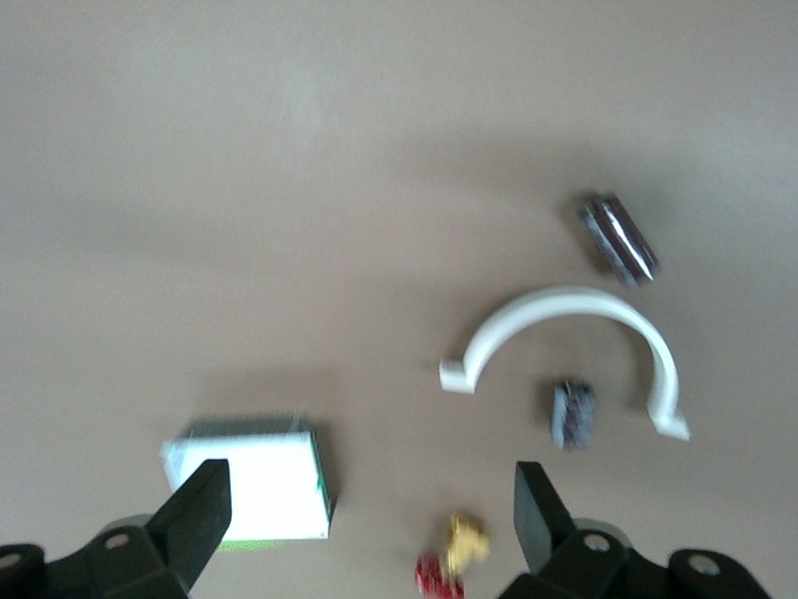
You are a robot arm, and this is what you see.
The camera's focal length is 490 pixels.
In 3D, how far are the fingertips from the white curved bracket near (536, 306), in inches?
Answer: approx 9.1 inches
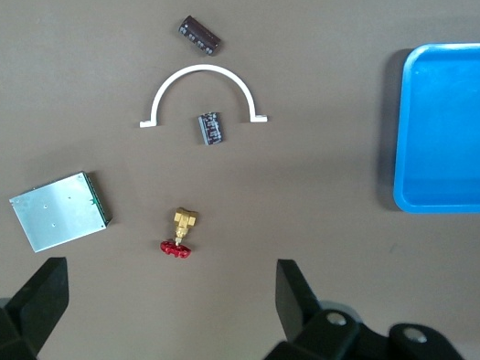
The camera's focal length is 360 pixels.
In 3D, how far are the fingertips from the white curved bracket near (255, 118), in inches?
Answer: approx 16.1 inches
